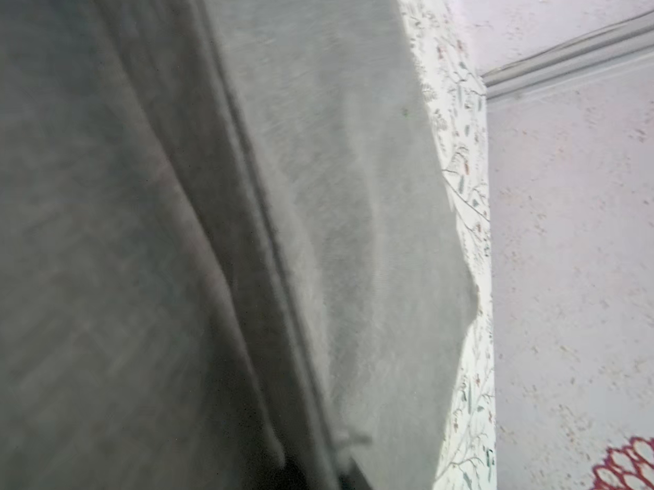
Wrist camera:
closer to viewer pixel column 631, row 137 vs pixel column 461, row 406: Pixel column 461, row 406.
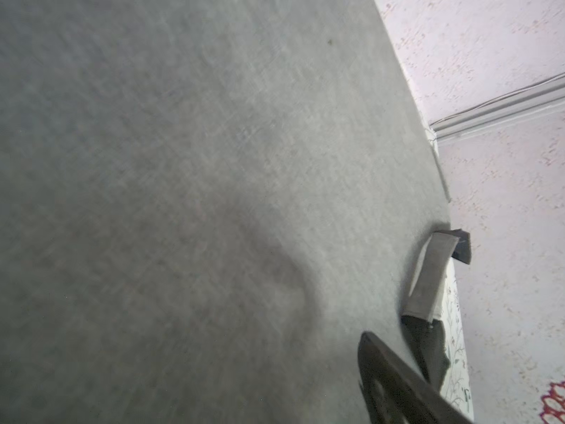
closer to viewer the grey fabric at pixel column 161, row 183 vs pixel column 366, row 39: The grey fabric at pixel column 161, row 183.
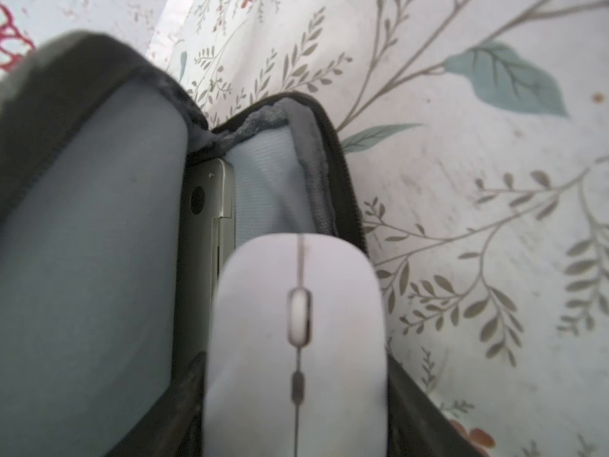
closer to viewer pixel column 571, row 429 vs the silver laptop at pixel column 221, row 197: Pixel column 571, row 429.
